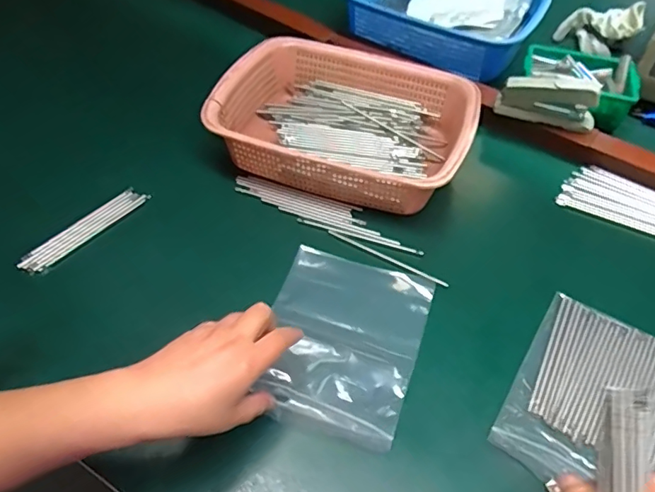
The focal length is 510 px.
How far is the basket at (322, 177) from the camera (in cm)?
62.9
